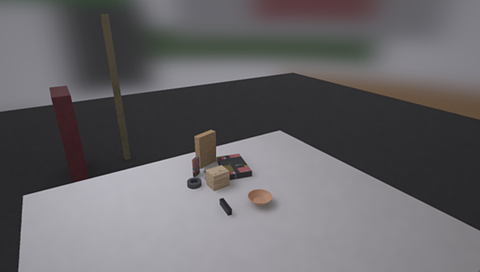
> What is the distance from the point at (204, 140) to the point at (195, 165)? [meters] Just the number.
0.12
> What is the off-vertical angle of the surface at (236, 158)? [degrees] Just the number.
90
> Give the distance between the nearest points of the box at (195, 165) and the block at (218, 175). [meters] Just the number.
0.08
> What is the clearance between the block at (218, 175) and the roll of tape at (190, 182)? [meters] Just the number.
0.02
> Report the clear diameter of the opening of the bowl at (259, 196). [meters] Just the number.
0.08
